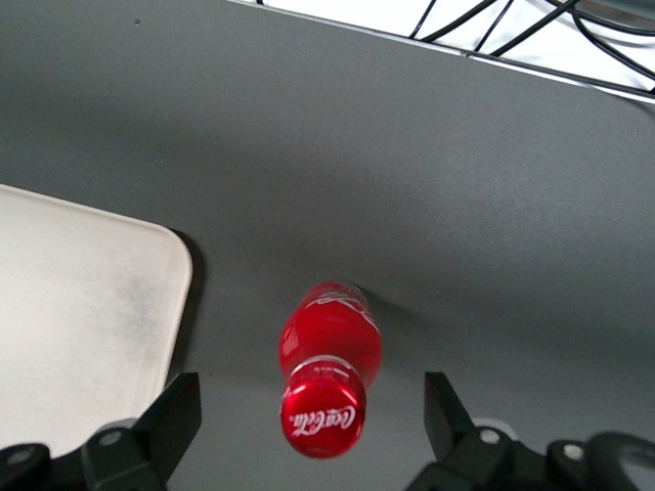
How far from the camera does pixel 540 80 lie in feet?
0.988

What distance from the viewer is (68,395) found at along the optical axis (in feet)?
0.970

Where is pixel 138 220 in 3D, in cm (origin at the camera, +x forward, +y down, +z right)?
(29.6, -1.9, -14.6)

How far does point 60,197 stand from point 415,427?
12.64 inches

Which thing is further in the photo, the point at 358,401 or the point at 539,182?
the point at 539,182

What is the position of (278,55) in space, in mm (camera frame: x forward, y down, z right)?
(299, -145, -41)

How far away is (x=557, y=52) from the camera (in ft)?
0.987

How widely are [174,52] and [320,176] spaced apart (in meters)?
0.146

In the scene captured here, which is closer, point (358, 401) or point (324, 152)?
point (358, 401)

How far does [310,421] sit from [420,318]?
0.620ft

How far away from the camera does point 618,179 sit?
30.2 cm

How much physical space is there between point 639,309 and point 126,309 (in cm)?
39.3

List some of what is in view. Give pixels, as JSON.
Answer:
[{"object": "bottle", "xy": [330, 352]}]

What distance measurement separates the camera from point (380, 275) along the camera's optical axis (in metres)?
0.299

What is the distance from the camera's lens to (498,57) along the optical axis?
0.301m

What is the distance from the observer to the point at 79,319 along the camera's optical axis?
0.296 meters

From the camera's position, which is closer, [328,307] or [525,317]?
[328,307]

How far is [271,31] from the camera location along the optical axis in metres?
0.299
